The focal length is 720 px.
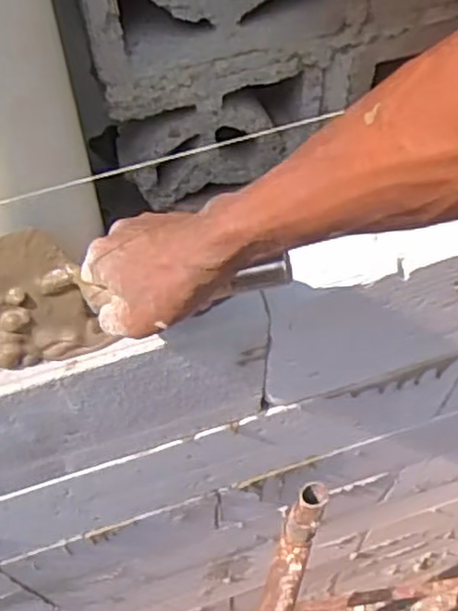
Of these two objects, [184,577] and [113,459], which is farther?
[184,577]

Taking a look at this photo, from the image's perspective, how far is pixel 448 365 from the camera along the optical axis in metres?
0.751

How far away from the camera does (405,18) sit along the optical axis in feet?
1.865

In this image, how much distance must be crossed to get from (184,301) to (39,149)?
151 mm

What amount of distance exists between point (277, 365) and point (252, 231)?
0.904ft

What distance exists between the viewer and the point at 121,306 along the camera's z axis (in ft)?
1.408

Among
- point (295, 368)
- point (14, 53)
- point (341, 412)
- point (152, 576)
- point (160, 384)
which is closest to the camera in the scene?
point (14, 53)

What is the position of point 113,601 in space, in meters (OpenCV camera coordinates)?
(-0.193, 0.494, 1.161)

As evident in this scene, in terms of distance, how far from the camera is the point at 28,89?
441mm

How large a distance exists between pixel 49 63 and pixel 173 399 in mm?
294

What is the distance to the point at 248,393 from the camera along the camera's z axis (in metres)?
0.661

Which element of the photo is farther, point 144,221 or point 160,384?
point 160,384

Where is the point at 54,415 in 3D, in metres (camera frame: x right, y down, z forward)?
(-0.142, 0.090, 0.580)

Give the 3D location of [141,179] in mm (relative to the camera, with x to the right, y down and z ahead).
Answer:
(-74, -106, 623)

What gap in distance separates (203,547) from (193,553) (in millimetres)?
22

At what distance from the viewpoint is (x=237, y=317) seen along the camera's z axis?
1.797 feet

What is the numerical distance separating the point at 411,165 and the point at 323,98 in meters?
0.317

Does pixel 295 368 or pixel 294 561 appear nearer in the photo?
pixel 295 368

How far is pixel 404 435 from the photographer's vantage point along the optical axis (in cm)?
92.2

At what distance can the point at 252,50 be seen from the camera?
1.792ft

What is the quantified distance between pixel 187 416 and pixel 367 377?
0.187 metres

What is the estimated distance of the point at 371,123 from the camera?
322 millimetres

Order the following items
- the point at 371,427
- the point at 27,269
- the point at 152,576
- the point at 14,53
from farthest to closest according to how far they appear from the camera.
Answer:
the point at 152,576 > the point at 371,427 > the point at 27,269 > the point at 14,53
